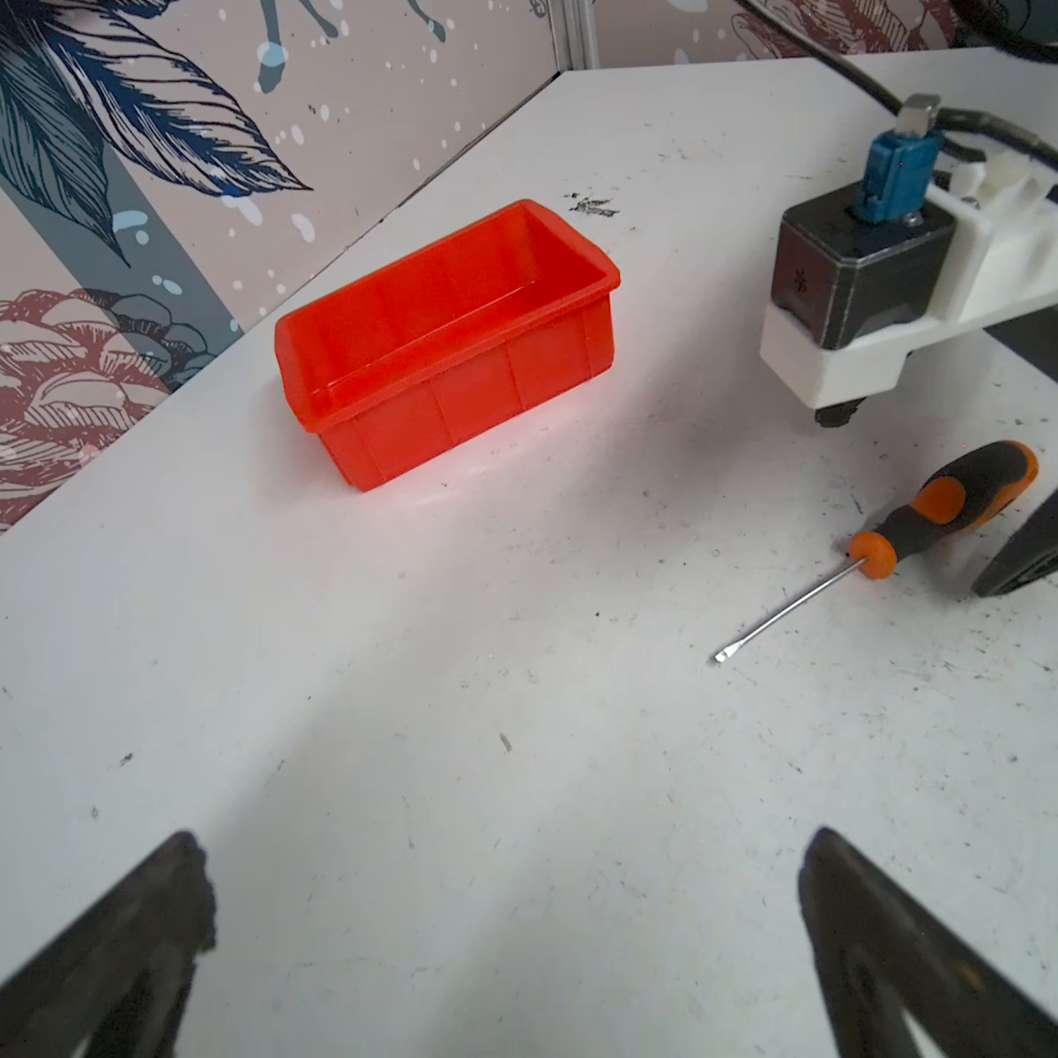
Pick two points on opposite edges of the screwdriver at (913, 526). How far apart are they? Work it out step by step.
True span ~ 14.9 cm
Opposite edges: (714, 655), (1032, 451)
Apparent span = sqrt((1032 - 714)**2 + (655 - 451)**2) = 378 px
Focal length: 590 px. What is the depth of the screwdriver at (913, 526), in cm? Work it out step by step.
Depth = focal length * true span / apparent span = 590 * 14.9 / 378 = 23.3 cm
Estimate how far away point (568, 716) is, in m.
0.249
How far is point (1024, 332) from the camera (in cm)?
18.2
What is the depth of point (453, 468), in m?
0.359
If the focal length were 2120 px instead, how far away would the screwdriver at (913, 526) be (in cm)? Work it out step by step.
Depth = focal length * true span / apparent span = 2120 * 14.9 / 378 = 83.6 cm
